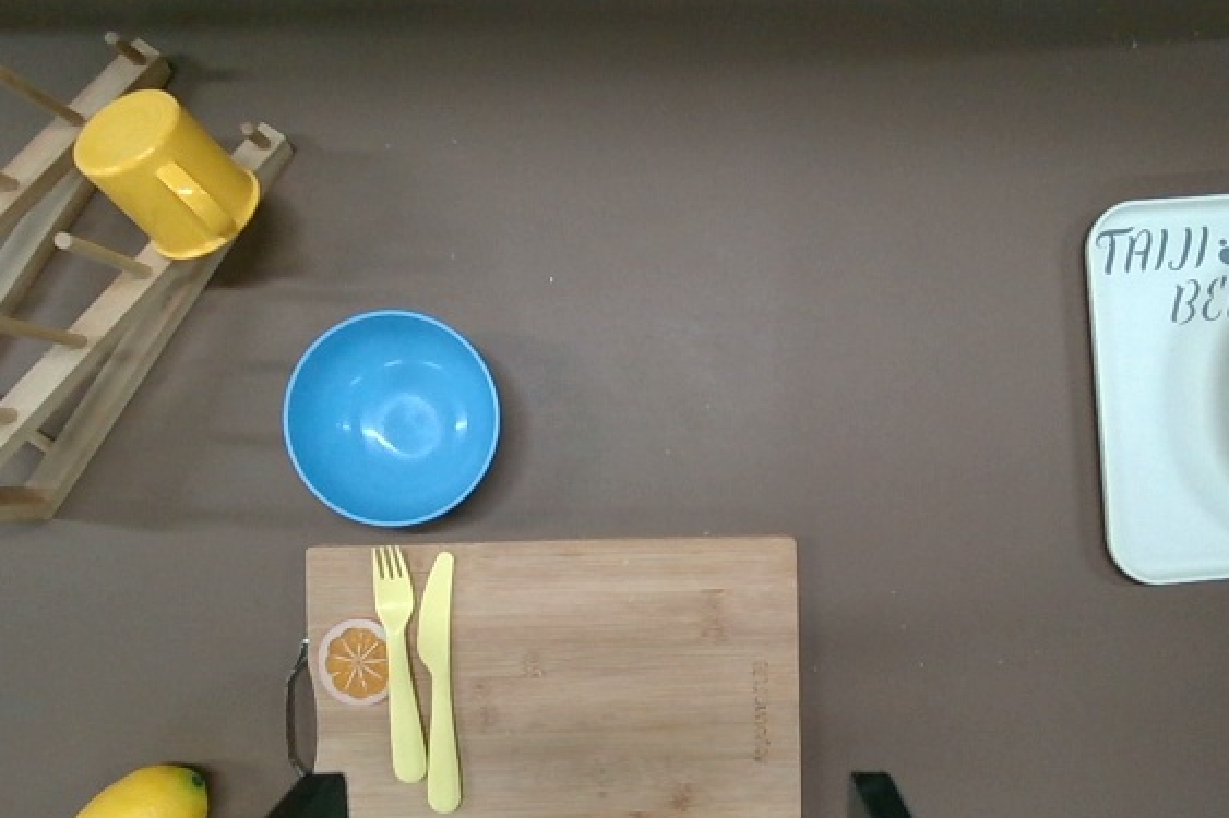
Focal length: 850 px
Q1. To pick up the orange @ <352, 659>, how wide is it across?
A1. Around 4.8 centimeters, I'd say.

